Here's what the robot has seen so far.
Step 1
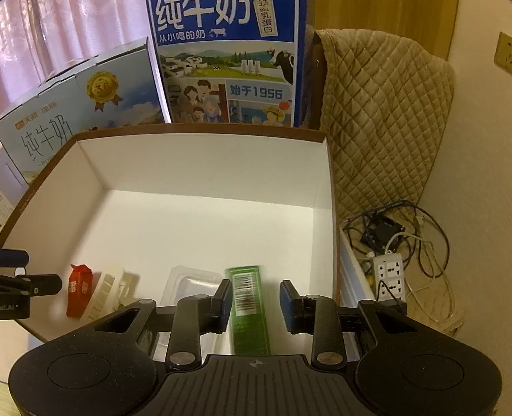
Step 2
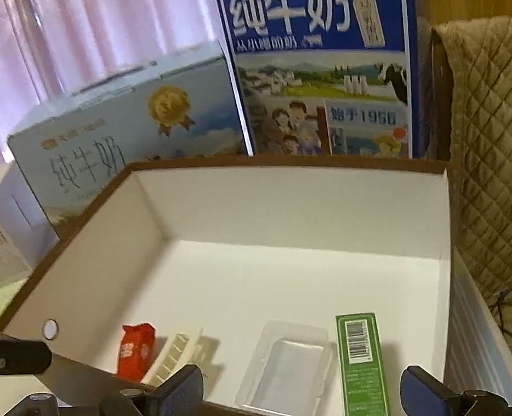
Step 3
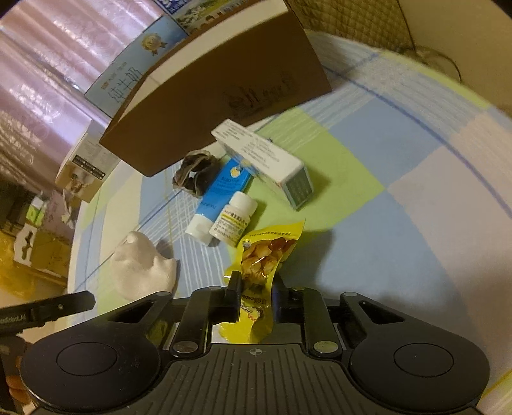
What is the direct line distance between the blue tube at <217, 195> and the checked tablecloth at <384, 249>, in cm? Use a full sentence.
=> The distance from the blue tube at <217, 195> to the checked tablecloth at <384, 249> is 17.4 centimetres.
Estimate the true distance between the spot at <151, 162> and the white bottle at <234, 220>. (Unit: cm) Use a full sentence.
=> The distance from the spot at <151, 162> to the white bottle at <234, 220> is 24.4 centimetres.
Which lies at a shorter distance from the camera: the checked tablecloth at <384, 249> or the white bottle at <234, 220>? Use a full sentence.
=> Of the checked tablecloth at <384, 249> and the white bottle at <234, 220>, nearest the camera position is the checked tablecloth.
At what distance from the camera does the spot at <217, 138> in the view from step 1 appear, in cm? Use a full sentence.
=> Relative to the camera, the spot at <217, 138> in the view from step 1 sits at a depth of 26.7 centimetres.
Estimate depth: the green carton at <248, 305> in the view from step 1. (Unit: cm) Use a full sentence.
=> The image puts the green carton at <248, 305> in the view from step 1 at a depth of 19.2 centimetres.
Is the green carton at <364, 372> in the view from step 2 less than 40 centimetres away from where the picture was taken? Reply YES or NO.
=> YES
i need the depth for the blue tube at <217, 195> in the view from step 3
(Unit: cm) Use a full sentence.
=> The blue tube at <217, 195> in the view from step 3 appears at a camera distance of 25.5 centimetres.
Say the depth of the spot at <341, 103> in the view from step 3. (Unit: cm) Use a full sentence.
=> From the lens, the spot at <341, 103> in the view from step 3 is about 23.9 centimetres away.
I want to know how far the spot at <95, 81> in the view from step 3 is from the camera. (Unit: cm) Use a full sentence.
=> The spot at <95, 81> in the view from step 3 appears at a camera distance of 39.6 centimetres.
